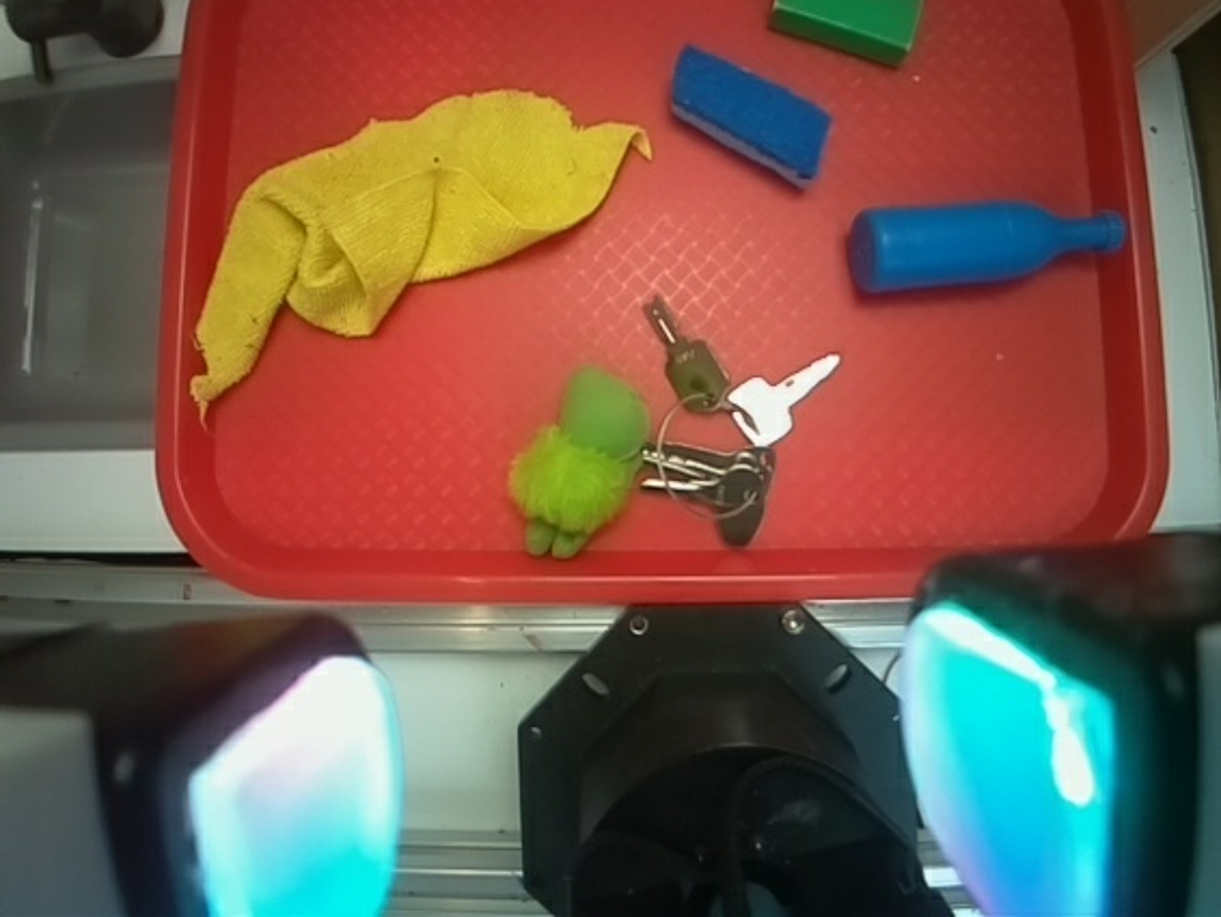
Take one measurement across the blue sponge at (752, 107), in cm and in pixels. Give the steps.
True span ≈ 3.6 cm
Edges: (729, 149), (768, 80)
Span in the image = √((768 - 729)² + (149 - 80)²) = 79 px
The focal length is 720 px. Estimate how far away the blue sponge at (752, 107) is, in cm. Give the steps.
Distance from the camera = focal length × true span / span in the image = 720 × 3.6 / 79 = 32.8 cm
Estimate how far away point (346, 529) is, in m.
0.315
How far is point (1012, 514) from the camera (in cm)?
32.0
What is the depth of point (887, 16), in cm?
32.4
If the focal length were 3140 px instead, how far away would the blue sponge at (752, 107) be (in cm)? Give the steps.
Distance from the camera = focal length × true span / span in the image = 3140 × 3.6 / 79 = 143.1 cm
